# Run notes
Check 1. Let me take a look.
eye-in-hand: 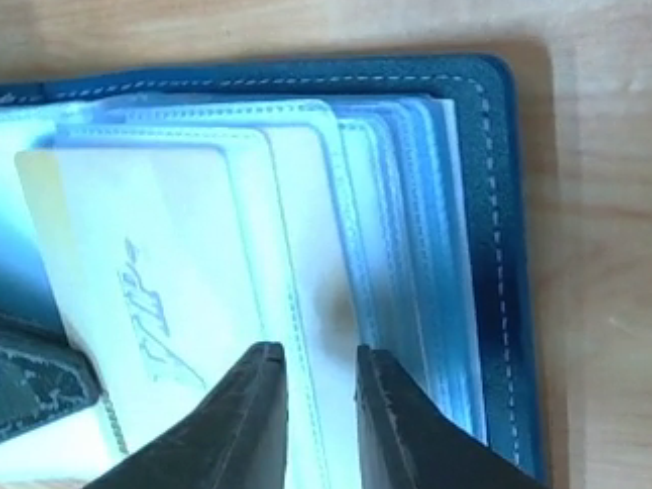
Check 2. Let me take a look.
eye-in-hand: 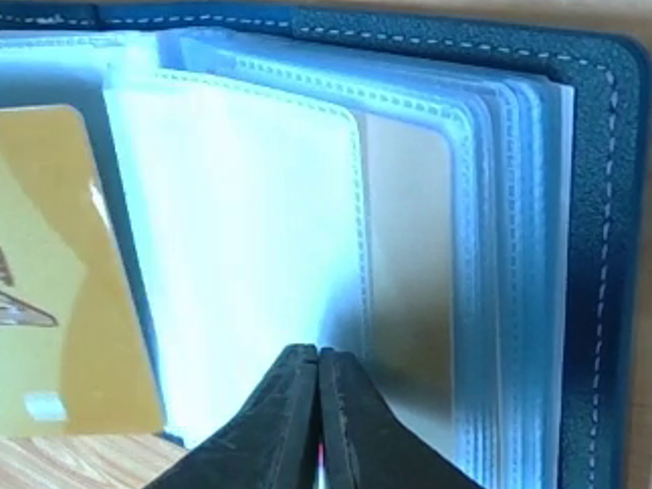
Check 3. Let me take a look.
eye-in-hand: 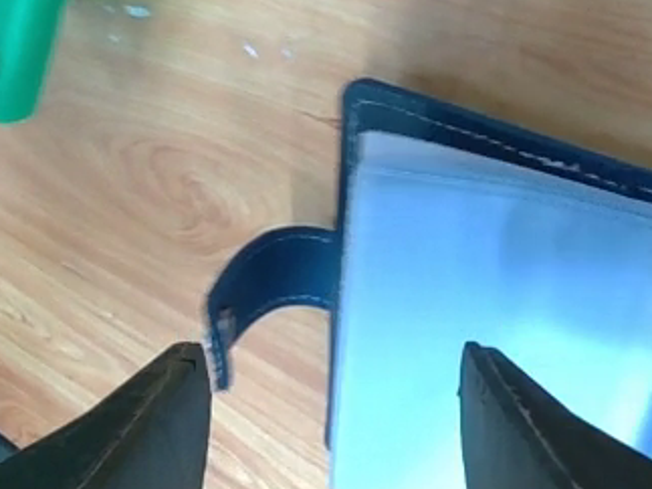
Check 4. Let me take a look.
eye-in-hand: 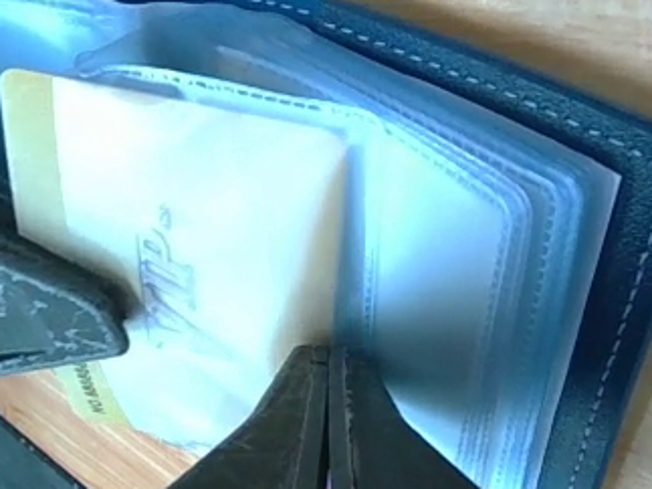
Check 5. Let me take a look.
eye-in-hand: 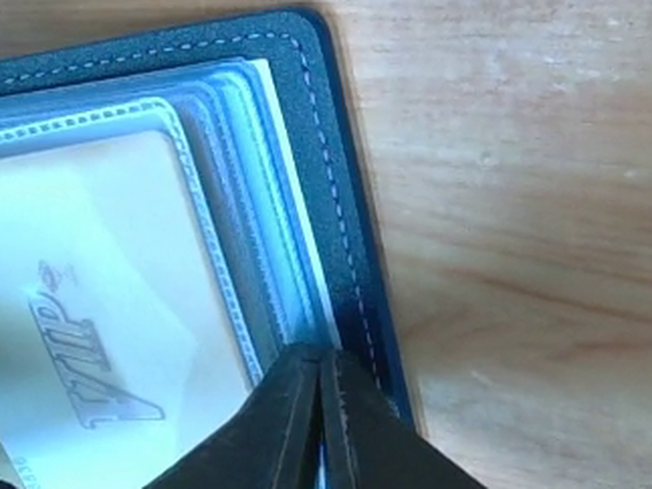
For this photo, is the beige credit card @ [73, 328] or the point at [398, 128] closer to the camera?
The point at [398, 128].

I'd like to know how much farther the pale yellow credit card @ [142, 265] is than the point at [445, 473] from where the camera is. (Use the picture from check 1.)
8.3 cm.

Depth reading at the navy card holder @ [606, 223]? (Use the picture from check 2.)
11.1 cm.

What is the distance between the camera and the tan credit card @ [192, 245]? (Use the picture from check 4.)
14.4 cm.

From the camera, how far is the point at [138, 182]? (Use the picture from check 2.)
16.3 cm.

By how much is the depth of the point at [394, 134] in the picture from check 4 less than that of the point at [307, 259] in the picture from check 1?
2.9 cm.

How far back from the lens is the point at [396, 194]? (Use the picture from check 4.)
12.4 cm.

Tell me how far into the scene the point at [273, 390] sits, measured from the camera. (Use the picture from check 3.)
24.1 cm.

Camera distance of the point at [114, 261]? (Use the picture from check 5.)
14.8 cm.

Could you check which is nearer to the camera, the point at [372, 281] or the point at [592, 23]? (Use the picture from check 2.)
The point at [592, 23].

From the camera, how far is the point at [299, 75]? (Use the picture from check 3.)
19.0 cm.

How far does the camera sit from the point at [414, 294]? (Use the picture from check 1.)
14.3 cm.

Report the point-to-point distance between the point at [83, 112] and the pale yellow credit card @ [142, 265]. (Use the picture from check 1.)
3.2 cm.

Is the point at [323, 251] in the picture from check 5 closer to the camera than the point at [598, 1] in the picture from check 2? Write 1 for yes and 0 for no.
0

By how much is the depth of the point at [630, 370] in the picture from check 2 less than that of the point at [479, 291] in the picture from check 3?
2.8 cm.

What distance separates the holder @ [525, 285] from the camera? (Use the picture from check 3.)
15.1 cm.

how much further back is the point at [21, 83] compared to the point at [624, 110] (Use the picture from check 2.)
5.7 cm.

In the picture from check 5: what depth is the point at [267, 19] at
12.6 cm.

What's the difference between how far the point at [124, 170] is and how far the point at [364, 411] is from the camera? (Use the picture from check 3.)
6.7 cm.

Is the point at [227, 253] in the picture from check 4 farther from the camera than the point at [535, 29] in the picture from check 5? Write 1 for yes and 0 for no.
1

